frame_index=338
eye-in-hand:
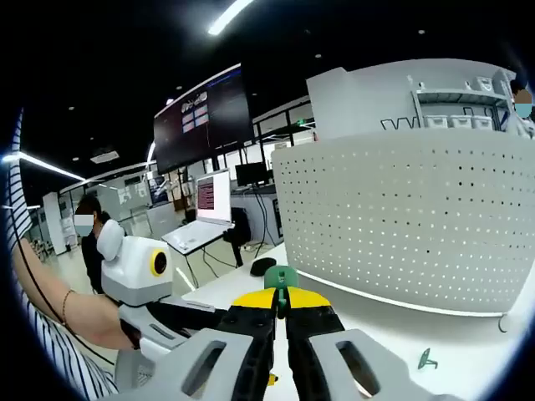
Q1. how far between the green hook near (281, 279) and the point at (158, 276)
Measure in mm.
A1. 119 mm

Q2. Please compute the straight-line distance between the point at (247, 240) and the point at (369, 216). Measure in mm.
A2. 2617 mm

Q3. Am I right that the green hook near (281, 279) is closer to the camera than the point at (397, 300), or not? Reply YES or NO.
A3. YES

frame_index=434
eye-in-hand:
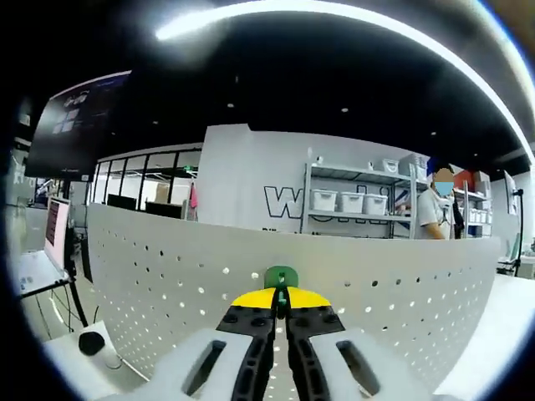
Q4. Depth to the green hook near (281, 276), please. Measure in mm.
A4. 120 mm

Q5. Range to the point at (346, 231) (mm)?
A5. 2396 mm

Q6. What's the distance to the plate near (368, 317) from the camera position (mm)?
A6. 120 mm

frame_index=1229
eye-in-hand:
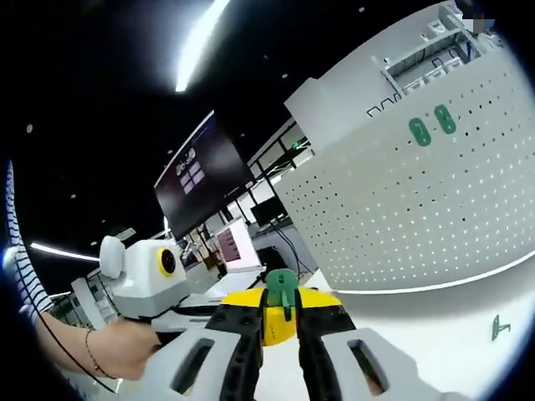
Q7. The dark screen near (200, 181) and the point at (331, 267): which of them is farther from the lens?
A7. The dark screen near (200, 181)

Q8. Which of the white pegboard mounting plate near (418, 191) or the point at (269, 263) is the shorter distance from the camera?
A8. The white pegboard mounting plate near (418, 191)

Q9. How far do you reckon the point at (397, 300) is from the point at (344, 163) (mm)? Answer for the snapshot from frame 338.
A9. 336 mm

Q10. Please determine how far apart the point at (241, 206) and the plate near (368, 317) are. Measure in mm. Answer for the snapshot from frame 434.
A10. 2582 mm

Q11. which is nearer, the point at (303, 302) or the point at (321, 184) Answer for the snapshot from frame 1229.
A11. The point at (303, 302)

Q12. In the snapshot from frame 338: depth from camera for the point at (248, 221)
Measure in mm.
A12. 2774 mm

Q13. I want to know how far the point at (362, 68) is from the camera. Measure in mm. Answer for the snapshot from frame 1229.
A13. 1816 mm

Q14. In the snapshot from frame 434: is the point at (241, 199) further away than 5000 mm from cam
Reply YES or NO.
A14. NO

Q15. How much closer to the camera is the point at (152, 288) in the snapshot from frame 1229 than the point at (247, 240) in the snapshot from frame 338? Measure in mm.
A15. 2690 mm

